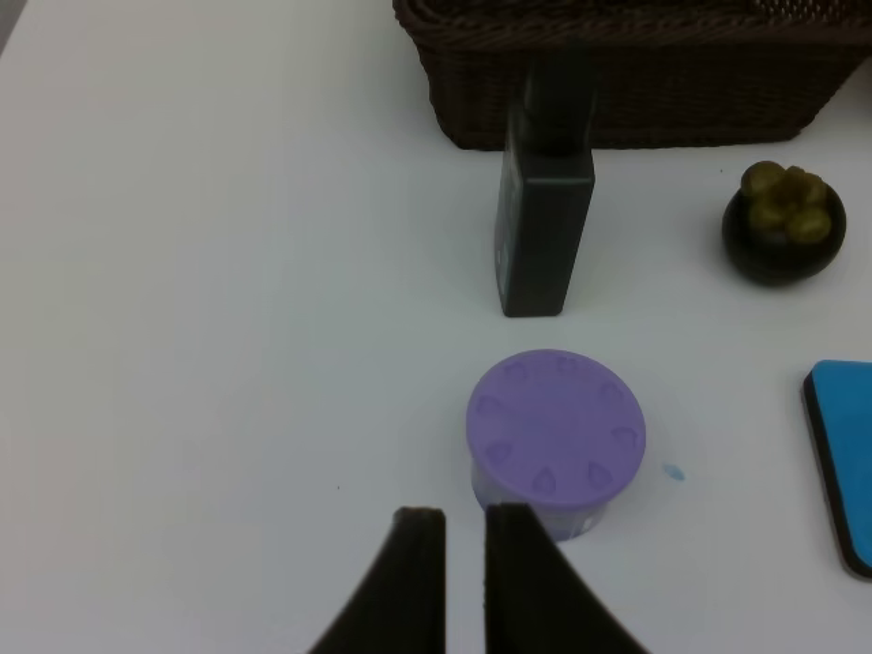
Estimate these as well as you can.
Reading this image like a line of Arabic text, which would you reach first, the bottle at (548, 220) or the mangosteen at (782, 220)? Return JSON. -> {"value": "the mangosteen"}
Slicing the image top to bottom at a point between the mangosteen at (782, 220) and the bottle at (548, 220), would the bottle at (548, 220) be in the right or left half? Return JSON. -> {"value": "left"}
